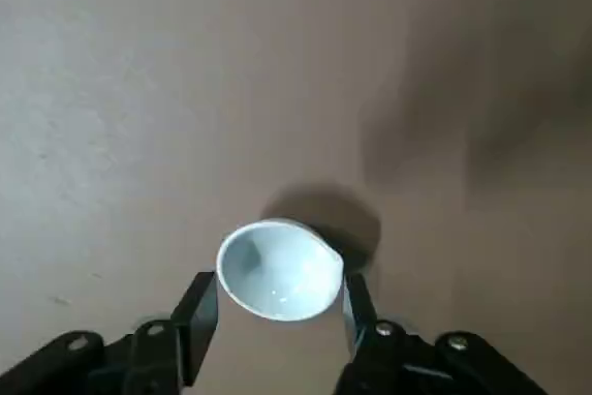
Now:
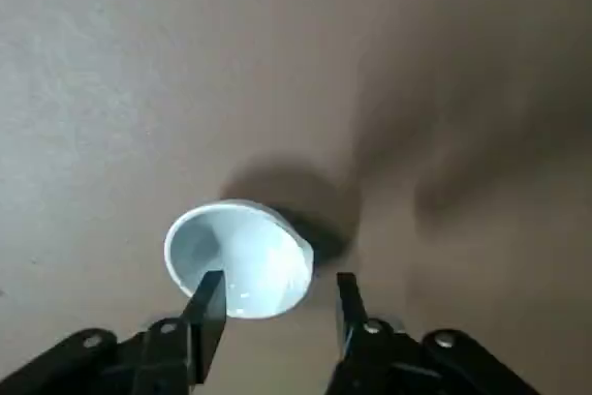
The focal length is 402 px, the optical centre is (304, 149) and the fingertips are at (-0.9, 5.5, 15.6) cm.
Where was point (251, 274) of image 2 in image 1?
[288, 282]
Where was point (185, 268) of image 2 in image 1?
[234, 279]
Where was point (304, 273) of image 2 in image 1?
[335, 280]
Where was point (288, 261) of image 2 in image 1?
[320, 269]
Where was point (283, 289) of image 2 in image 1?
[316, 294]
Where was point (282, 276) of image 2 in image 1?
[315, 283]
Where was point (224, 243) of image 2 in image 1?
[264, 256]
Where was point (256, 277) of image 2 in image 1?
[293, 284]
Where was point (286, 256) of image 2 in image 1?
[318, 265]
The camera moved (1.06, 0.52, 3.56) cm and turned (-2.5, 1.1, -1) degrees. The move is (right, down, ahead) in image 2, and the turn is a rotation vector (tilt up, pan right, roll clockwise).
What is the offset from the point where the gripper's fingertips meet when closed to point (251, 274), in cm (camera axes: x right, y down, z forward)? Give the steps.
Match in image 1: (288, 282)
Lens distortion: small
With the camera's turn undone = (288, 282) rotated by (2.5, -1.1, 1) degrees = (278, 263)
Shift in x = 278 - 251 = 27 px
Pixels from centre = 278 - 304 = -26 px
Depth = (focal length · move right - pixels from centre · move ahead) / shift = (402 · 1.06 - (-26) · 3.56) / 27 = (426.12 - (-92.56)) / 27 = 518.68 / 27 = 19.2 cm
Right of the camera = (x - centre x) · depth / focal length = (251 - 304) · 19.2 / 402 = -2.5 cm
Down from the camera = (y - centre y) · depth / focal length = (274 - 149) · 19.2 / 402 = 6.0 cm
Offset = (right, down, depth) - fingertips = (-2.5, 6.0, 19.2) - (-0.9, 5.5, 15.6) = (-1.6, 0.5, 3.6) cm
Between the fingers? no
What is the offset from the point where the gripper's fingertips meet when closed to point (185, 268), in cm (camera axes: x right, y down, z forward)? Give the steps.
Match in image 1: (234, 279)
Lens distortion: small
With the camera's turn undone = (234, 279) rotated by (2.5, -1.1, 1) degrees = (225, 259)
Shift in x = 225 - 185 = 40 px
Pixels from centre = 225 - 304 = -79 px
Depth = (focal length · move right - pixels from centre · move ahead) / shift = (402 · 1.06 - (-79) · 3.56) / 40 = (426.12 - (-281.24)) / 40 = 707.36 / 40 = 17.7 cm
Right of the camera = (x - centre x) · depth / focal length = (185 - 304) · 17.7 / 402 = -5.2 cm
Down from the camera = (y - centre y) · depth / focal length = (268 - 149) · 17.7 / 402 = 5.2 cm
Offset = (right, down, depth) - fingertips = (-5.2, 5.2, 17.7) - (-0.9, 5.5, 15.6) = (-4.3, -0.3, 2.1) cm
Between the fingers? no
